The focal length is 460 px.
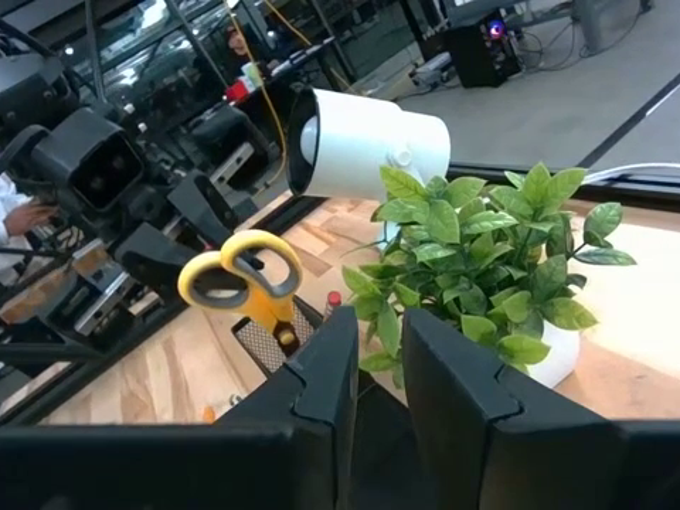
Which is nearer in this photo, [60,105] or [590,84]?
[60,105]

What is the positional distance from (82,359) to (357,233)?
1.488ft

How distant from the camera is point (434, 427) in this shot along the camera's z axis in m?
0.08

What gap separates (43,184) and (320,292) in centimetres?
33.0

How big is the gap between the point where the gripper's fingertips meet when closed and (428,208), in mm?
121

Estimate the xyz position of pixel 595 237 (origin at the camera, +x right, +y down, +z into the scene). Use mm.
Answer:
(127, -9, 228)

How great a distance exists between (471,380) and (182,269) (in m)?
0.21

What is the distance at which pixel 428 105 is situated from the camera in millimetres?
3778

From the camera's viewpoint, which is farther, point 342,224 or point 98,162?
point 342,224

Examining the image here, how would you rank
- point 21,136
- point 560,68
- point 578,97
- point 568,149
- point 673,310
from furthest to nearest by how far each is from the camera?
1. point 560,68
2. point 578,97
3. point 568,149
4. point 673,310
5. point 21,136

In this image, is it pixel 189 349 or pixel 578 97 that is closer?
pixel 189 349

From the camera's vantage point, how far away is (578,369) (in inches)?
11.78

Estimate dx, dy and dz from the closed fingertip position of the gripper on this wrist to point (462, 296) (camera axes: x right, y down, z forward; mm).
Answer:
(54, 4, 136)

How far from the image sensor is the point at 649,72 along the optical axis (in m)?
2.42

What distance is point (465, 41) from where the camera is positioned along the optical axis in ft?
11.20

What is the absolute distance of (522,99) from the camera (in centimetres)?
296.2

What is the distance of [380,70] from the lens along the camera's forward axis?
4.72 metres

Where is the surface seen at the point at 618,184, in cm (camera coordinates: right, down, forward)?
(24.0, -6.1, 39.3)

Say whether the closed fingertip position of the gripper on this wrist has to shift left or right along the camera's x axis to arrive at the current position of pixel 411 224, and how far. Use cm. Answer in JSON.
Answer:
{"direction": "right", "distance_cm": 2.6}

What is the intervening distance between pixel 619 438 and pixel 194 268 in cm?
21.9

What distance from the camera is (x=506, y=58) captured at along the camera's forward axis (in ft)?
11.09

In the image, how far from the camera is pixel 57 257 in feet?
5.52

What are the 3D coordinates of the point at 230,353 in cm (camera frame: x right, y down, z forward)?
(-12.9, 11.5, 54.3)

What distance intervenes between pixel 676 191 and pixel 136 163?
1.290 feet

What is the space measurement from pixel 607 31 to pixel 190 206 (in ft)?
11.96

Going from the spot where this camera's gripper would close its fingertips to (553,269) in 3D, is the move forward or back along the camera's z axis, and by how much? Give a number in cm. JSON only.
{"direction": "forward", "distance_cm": 11.1}

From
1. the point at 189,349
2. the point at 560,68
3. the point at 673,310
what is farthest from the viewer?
the point at 560,68
